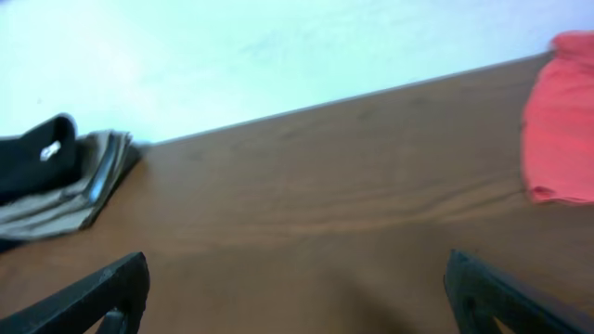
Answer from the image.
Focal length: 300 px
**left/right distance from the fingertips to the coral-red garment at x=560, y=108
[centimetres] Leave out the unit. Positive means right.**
30.9

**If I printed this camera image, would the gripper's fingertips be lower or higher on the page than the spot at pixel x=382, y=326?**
higher

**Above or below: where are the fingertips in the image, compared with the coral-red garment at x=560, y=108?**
below

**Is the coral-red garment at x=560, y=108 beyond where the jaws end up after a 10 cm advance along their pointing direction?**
yes

